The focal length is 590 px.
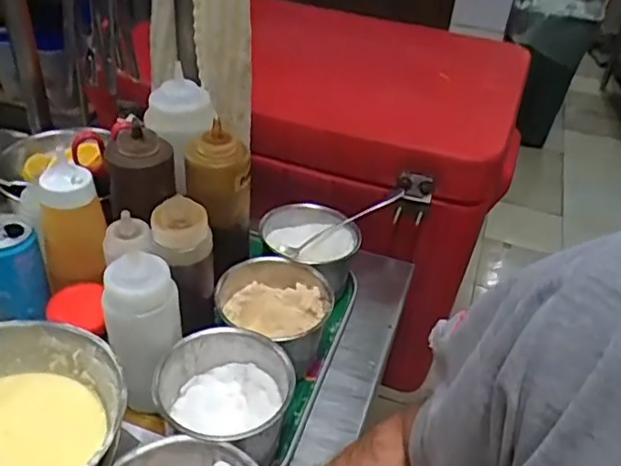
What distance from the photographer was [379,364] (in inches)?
26.26

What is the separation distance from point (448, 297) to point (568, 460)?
0.849 m

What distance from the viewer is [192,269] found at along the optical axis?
55.0 centimetres

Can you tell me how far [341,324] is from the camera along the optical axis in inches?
27.33

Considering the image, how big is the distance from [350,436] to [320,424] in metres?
0.032

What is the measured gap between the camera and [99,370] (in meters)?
0.459

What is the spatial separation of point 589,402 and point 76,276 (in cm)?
50.4

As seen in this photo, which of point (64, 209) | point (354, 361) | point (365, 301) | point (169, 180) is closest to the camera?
point (64, 209)

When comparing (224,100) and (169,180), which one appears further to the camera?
(224,100)

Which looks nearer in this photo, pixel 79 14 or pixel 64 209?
pixel 64 209

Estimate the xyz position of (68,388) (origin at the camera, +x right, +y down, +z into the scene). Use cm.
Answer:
(-19.5, 12.5, 47.2)

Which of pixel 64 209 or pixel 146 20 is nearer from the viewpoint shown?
pixel 64 209

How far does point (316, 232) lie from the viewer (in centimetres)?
74.4

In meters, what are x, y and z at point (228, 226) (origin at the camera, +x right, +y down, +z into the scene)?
(-0.090, -0.008, 0.650)

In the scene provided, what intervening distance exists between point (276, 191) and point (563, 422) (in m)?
0.752

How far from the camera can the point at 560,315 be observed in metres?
0.222

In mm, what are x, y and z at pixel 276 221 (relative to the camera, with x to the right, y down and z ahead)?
(-45, -15, 767)

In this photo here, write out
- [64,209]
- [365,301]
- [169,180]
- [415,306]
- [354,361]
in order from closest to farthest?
1. [64,209]
2. [169,180]
3. [354,361]
4. [365,301]
5. [415,306]

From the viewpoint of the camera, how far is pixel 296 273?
65.6 cm

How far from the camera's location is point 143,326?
1.673ft

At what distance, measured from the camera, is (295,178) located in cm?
89.6

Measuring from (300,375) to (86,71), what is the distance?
48.5 cm

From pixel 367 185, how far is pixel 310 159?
0.095 m
